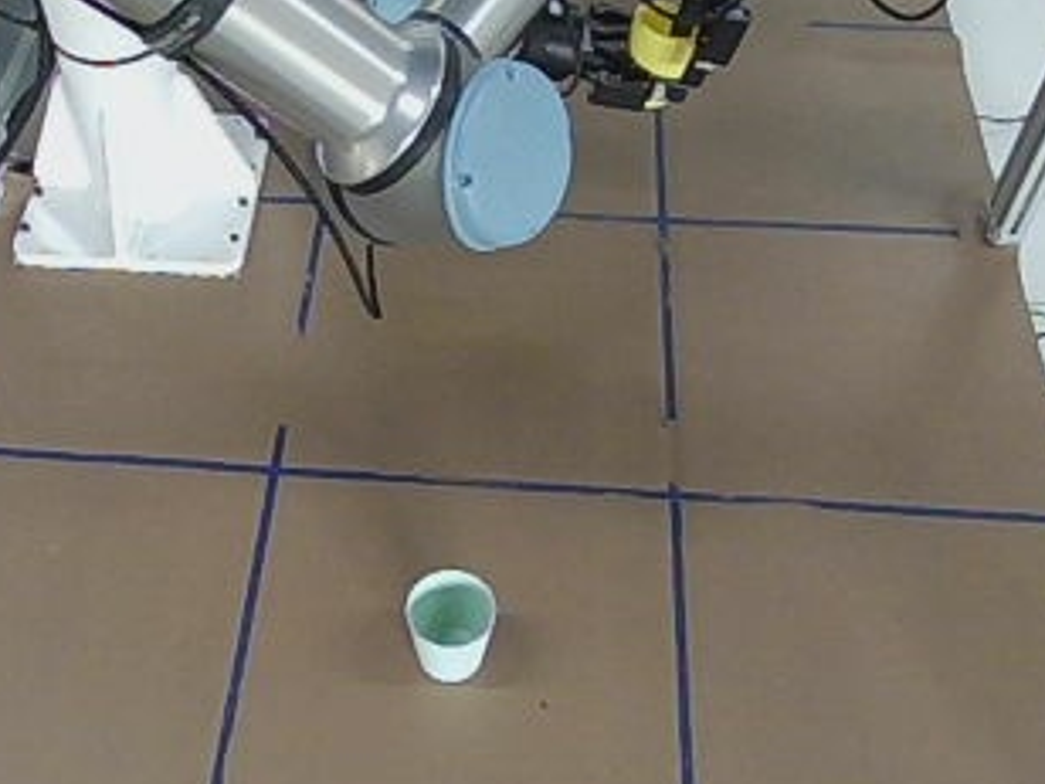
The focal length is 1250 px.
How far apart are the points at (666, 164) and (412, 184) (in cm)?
81.8
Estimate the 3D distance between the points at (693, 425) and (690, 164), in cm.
41.1
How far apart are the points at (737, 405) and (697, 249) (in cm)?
23.5
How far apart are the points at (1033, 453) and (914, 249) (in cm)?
30.5
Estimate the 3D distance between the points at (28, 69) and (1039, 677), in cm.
118.5
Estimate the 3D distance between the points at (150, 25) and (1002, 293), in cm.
105.7
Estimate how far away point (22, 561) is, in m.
1.190
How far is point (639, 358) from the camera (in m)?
1.346
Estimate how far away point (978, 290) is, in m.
1.398
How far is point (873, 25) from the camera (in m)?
1.687
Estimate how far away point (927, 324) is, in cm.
137.2
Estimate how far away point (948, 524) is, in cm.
121.8
